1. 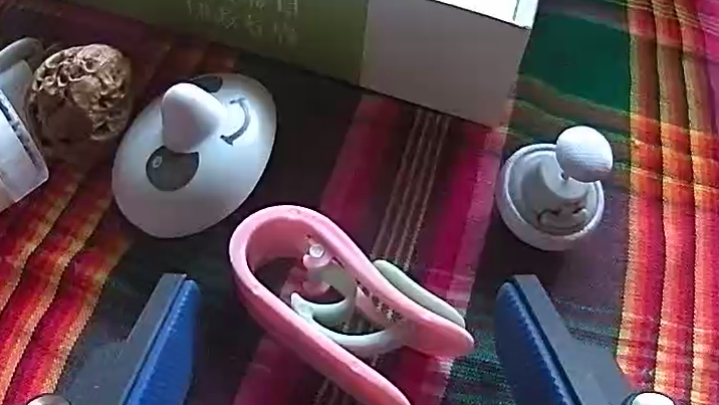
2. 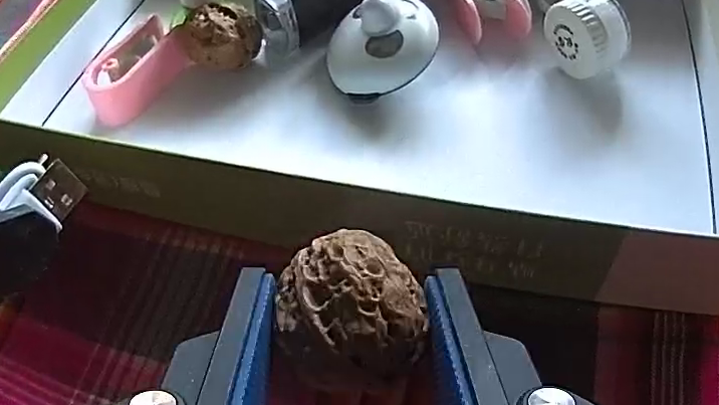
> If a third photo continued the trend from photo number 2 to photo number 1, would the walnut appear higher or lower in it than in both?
higher
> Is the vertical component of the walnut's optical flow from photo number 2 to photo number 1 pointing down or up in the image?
up
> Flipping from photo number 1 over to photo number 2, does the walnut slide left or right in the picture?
right
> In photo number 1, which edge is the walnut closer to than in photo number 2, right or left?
left
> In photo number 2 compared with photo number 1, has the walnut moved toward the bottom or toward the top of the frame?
toward the bottom
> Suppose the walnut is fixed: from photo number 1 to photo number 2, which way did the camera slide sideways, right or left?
left
